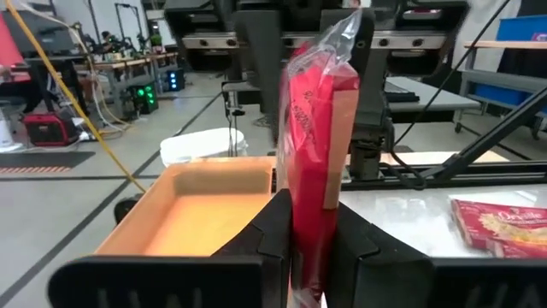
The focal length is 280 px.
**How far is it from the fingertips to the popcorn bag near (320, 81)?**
approximately 5.5 centimetres

